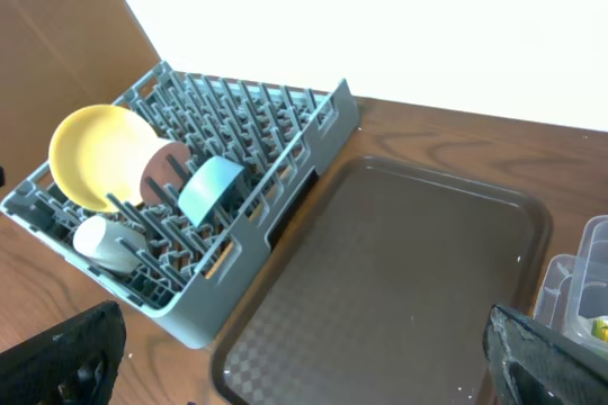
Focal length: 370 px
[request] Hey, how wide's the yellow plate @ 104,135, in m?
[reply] My estimate is 0.152 metres.
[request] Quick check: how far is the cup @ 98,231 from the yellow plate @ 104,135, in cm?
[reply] The distance is about 19.5 centimetres.
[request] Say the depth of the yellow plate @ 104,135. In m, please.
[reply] Its depth is about 0.633 metres.
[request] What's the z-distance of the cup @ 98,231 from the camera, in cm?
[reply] The cup @ 98,231 sits about 53.0 centimetres away.
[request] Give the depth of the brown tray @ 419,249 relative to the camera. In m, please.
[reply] Close to 0.486 metres.
